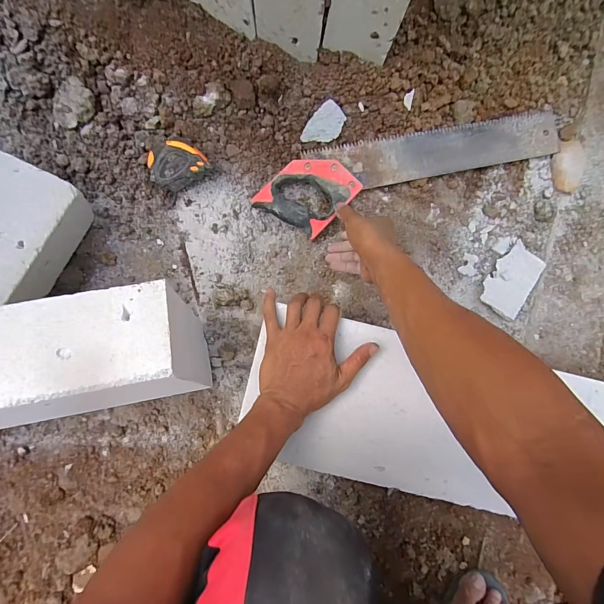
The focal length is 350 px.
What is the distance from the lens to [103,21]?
1.685ft

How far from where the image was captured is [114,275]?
547 mm

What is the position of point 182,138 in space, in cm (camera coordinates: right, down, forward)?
(-18.3, -25.1, 53.7)

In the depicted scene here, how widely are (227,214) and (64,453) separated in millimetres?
424

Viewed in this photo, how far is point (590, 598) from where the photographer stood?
0.17 m

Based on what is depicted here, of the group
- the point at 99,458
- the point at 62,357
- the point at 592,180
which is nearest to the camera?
the point at 62,357

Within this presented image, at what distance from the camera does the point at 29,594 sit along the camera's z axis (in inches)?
19.02

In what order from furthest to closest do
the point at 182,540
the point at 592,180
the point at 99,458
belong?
the point at 592,180
the point at 99,458
the point at 182,540

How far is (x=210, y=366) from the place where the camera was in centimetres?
52.1

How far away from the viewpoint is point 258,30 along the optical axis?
518 millimetres

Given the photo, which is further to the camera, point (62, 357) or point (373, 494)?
point (373, 494)

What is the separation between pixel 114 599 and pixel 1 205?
1.469 ft

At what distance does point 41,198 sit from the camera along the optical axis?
44.2 cm

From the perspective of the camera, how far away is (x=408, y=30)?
22.20 inches

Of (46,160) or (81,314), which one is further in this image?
(46,160)

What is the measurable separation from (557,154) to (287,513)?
26.23 inches

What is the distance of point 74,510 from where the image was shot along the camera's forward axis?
1.630ft

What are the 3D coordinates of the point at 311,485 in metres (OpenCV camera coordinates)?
(0.014, 0.281, 0.535)

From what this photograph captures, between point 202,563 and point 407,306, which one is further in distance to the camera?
point 407,306

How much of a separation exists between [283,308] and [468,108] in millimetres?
447

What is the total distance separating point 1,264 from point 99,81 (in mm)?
333

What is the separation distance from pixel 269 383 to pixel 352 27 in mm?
491

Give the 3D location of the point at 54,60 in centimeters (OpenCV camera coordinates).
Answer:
(-38.5, -37.6, 54.4)
